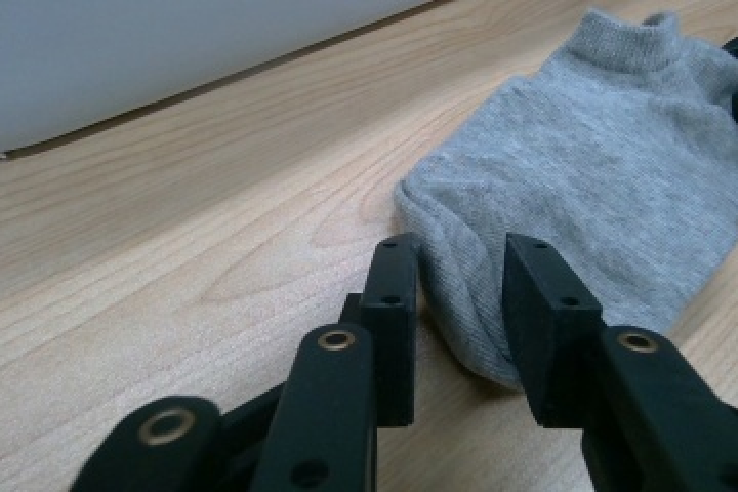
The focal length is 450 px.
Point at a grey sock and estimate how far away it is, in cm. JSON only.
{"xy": [601, 160], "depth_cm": 12.9}
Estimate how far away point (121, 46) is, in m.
0.120
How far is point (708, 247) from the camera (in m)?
0.117
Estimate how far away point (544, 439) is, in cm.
10.1
